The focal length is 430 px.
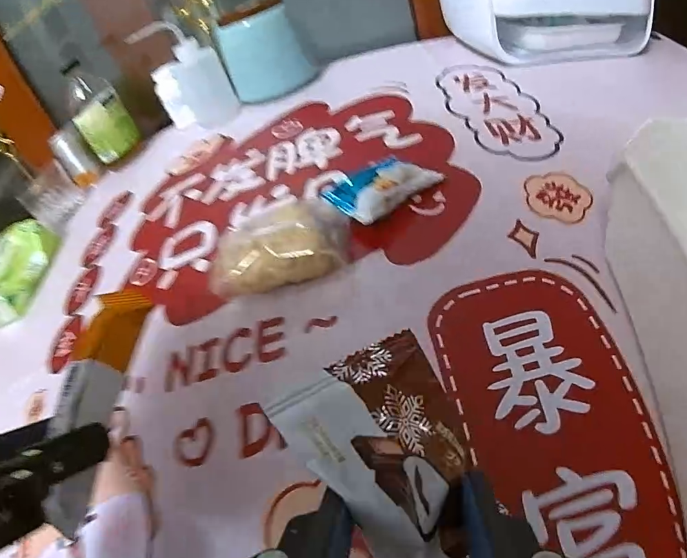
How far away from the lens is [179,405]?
0.791 ft

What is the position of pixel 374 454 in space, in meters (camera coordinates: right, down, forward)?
(0.008, 0.046, 0.104)

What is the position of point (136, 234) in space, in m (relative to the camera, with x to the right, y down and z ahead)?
(-0.214, -0.056, 0.402)

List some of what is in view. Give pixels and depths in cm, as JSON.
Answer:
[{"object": "white bin", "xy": [669, 282], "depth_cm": 13.2}]

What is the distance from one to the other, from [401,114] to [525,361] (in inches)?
11.22

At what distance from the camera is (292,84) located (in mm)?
500

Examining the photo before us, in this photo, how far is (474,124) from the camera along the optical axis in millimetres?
346

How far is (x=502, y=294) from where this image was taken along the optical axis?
22.3cm

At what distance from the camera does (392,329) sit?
0.23 metres

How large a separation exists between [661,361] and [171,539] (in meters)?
0.27

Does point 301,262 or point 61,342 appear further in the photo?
point 61,342

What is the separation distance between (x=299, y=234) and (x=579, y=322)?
0.17 m

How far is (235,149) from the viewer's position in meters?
0.45

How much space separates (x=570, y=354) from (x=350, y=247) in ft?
0.50

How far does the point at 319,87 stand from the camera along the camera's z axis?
49.5cm

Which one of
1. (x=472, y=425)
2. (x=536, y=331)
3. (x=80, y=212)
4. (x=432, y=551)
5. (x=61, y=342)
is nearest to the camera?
(x=432, y=551)

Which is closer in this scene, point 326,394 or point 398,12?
point 326,394

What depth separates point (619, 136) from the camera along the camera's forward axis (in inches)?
11.57
